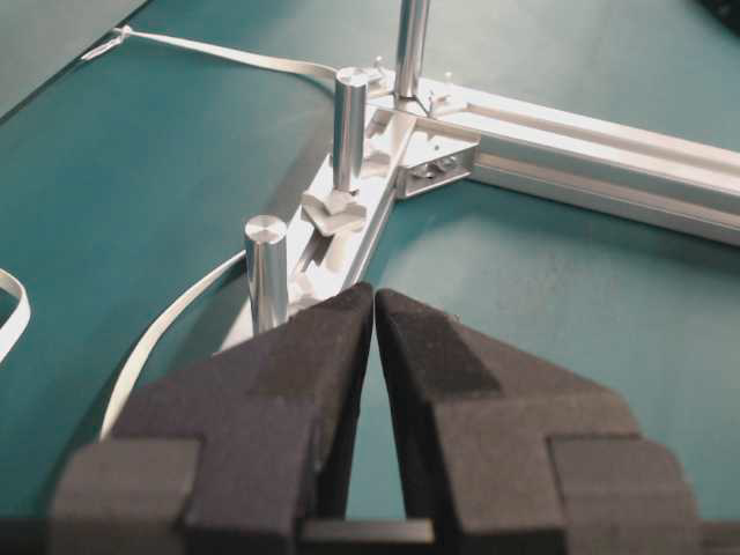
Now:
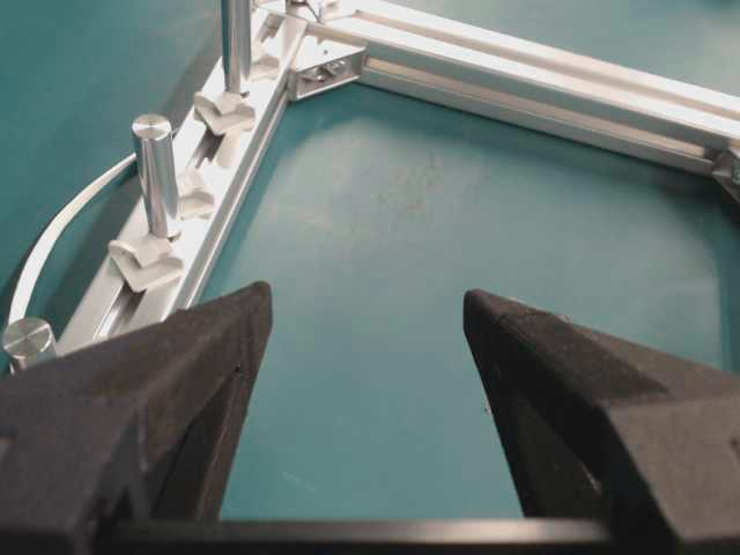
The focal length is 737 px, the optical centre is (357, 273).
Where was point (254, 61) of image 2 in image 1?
[365, 158]
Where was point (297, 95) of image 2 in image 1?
[406, 193]
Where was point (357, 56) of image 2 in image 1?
[469, 151]
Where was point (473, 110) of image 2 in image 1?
[595, 207]
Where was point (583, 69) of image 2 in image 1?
[720, 162]
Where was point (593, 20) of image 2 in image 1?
[716, 110]
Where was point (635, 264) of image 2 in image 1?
out of view
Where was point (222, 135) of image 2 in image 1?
[331, 236]
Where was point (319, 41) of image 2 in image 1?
[430, 136]
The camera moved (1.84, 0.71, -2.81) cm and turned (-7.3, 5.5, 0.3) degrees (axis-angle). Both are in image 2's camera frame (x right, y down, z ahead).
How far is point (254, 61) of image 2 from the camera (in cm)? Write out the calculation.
Same point in image 1: (365, 158)
Lens distortion: small
Corrected for the turn = (365, 158) rotated by (7.3, -5.5, -0.3) degrees = (292, 59)
Disparity in x = 292 - 254 = 38 px
Pixels from centre = 292 - 357 = -65 px
Depth = (focal length × move right - pixels from centre × move ahead) / disparity = (737 × 1.84 - (-65) × (-2.81)) / 38 = (1356.08 - 182.65) / 38 = 1173.43 / 38 = 30.9 cm
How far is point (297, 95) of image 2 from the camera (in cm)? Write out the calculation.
Same point in image 1: (406, 193)
Lens distortion: small
Corrected for the turn = (406, 193) rotated by (7.3, -5.5, -0.3) degrees = (335, 96)
Disparity in x = 335 - 297 = 38 px
Pixels from centre = 335 - 357 = -22 px
Depth = (focal length × move right - pixels from centre × move ahead) / disparity = (737 × 1.84 - (-22) × (-2.81)) / 38 = (1356.08 - 61.82) / 38 = 1294.26 / 38 = 34.1 cm
